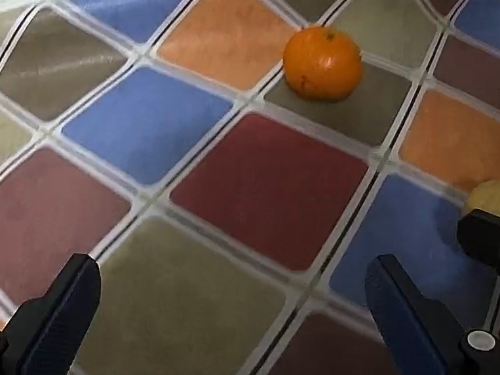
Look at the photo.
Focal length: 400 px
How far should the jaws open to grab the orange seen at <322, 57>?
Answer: 41 mm
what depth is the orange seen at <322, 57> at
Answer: 194 mm
